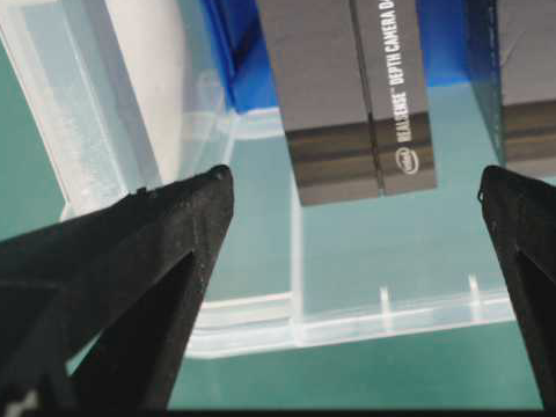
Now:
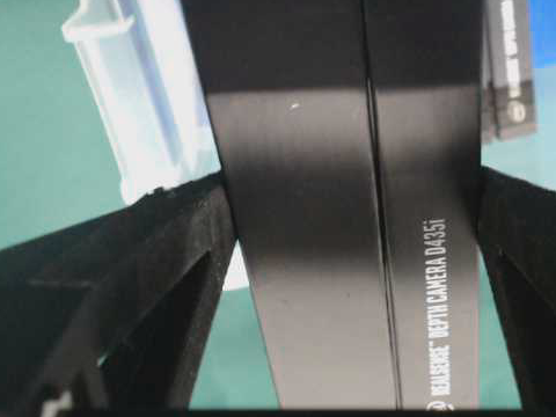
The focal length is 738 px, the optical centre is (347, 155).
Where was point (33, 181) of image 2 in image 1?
[0, 161]
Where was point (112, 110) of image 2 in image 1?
[45, 113]
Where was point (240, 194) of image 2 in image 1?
moved
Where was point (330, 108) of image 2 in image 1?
out of view
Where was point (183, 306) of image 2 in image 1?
on the gripper
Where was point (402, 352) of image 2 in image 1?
out of view
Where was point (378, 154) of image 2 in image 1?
out of view
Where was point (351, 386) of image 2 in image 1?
out of view
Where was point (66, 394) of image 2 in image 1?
on the gripper
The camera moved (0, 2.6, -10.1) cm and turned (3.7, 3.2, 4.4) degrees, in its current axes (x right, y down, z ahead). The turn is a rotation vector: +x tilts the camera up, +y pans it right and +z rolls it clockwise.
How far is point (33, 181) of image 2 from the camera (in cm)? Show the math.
In image 1: (0, 161)
Lens distortion: small
Corrected for the turn = (0, 161) rotated by (-3.7, -3.2, -4.4) degrees = (-50, 239)
Parallax in x = -50 - 33 = -83 px
Pixels from centre = -50 - 347 = -397 px
Depth = (focal length * move right - pixels from centre * move ahead) / parallax = (738 * 0 - (-397) * (-10.1)) / (-83) = (0 - 4009.7) / (-83) = -4009.7 / (-83) = 48.3 cm
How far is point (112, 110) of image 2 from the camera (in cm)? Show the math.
In image 1: (45, 113)
Lens distortion: small
Corrected for the turn = (45, 113) rotated by (-3.7, -3.2, -4.4) degrees = (-5, 186)
Parallax in x = -5 - 112 = -117 px
Pixels from centre = -5 - 347 = -352 px
Depth = (focal length * move right - pixels from centre * move ahead) / parallax = (738 * 0 - (-352) * (-10.1)) / (-117) = (0 - 3555.2) / (-117) = -3555.2 / (-117) = 30.4 cm
